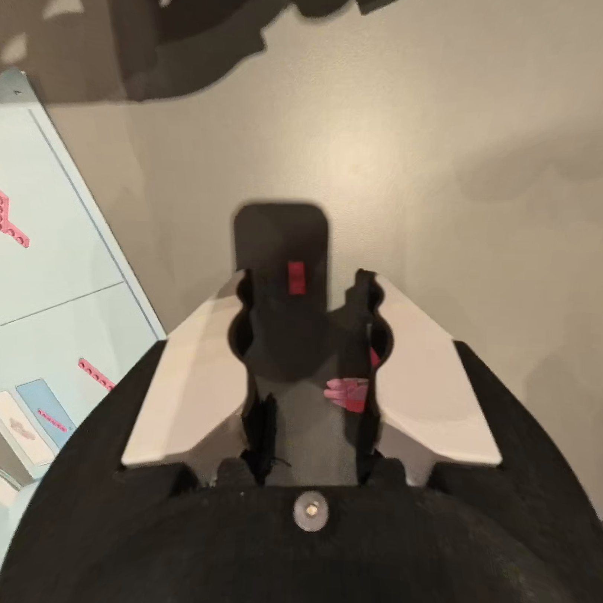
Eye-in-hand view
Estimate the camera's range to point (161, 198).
About 5.9 in.
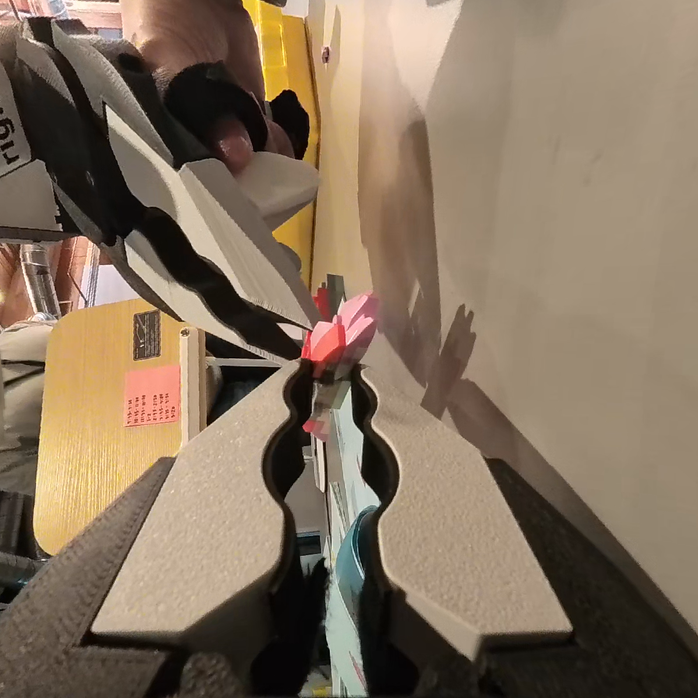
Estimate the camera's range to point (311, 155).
About 19.8 in.
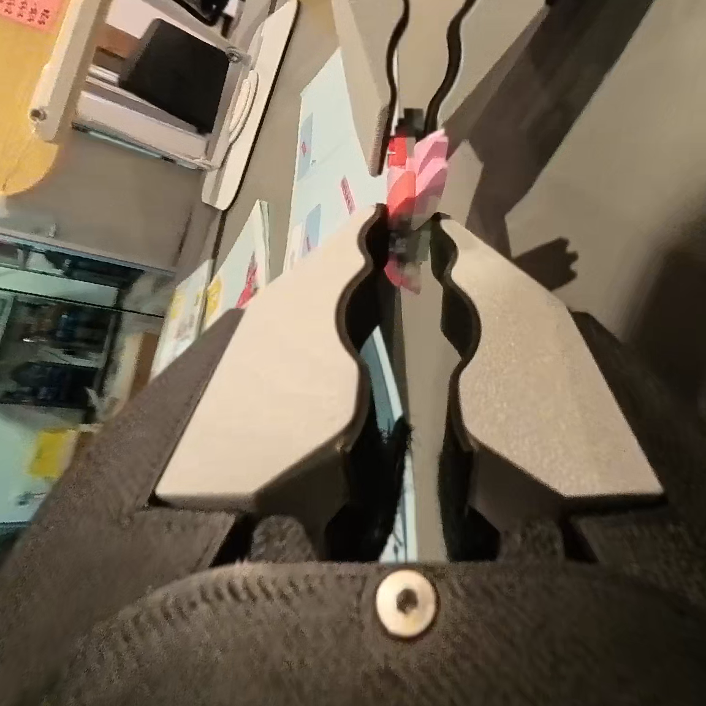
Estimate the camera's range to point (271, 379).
About 3.3 in.
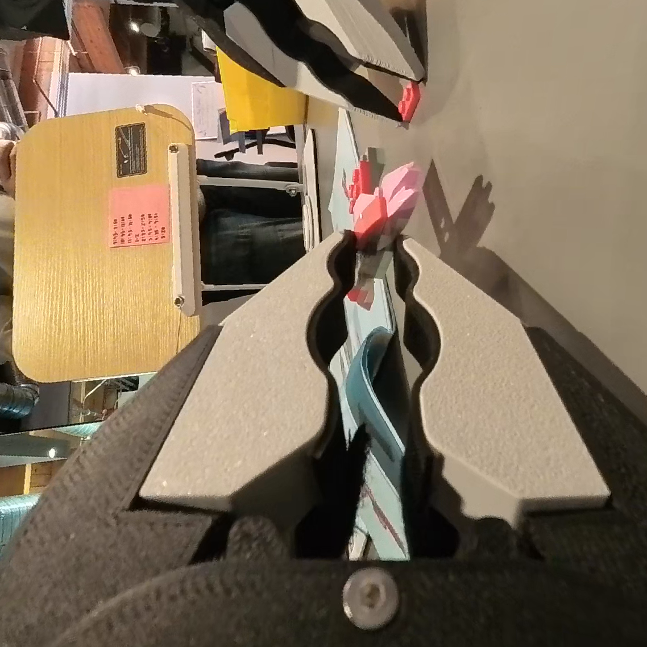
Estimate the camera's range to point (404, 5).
About 7.3 in.
